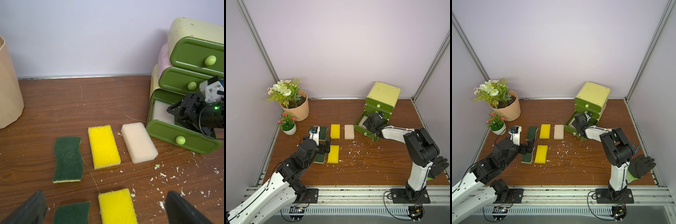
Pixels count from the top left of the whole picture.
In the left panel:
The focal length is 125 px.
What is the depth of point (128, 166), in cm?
33.8
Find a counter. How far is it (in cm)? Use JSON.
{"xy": [119, 97], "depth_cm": 51.1}
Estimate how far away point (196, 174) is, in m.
0.347
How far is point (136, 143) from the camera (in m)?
0.357
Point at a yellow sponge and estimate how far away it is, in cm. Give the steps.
Position in the image: (117, 207)
Endpoints: (100, 212), (133, 205)
Apparent size = √((133 − 100)² + (212 − 205)²) = 34 px
Actual size ≈ 7.1 cm
Depth = focal length × actual size / apparent size = 125 × 7.1 / 34 = 26.1 cm
